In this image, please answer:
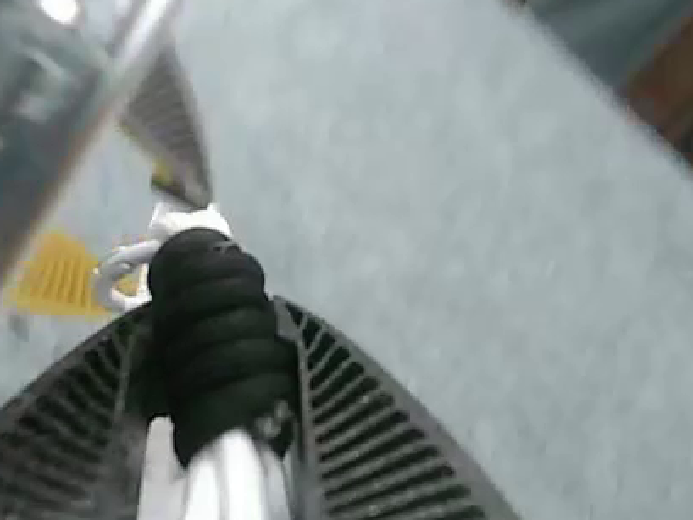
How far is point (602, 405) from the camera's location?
433 mm

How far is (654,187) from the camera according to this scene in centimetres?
52.0

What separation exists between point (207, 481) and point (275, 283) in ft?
0.99

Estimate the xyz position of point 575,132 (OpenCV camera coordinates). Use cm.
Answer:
(15.1, -8.5, 52.5)

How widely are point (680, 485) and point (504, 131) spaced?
8.84 inches

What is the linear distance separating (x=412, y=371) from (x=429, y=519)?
324 millimetres

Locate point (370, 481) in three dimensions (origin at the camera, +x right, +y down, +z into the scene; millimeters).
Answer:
(3, 25, 92)

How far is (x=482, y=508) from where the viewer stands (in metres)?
0.09

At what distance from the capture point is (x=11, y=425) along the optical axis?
0.304 feet

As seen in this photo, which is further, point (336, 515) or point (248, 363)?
point (248, 363)

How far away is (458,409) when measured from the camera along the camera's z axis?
40.7 cm

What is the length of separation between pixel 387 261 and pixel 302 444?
13.28 inches

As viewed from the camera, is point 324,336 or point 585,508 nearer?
point 324,336

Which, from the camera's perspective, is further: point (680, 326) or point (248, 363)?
point (680, 326)

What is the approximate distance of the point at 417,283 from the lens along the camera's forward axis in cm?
43.5

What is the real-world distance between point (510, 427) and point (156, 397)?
324 millimetres

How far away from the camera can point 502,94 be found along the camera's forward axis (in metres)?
0.52

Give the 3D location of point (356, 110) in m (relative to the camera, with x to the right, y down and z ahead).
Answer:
(0.007, -0.094, 0.481)

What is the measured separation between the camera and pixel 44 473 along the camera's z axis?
8.6 cm

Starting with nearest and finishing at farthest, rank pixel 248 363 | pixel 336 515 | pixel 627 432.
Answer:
pixel 336 515, pixel 248 363, pixel 627 432

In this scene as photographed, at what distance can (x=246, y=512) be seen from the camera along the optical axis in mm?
103

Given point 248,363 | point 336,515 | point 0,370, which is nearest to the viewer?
point 336,515

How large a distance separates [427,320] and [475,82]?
0.609 feet
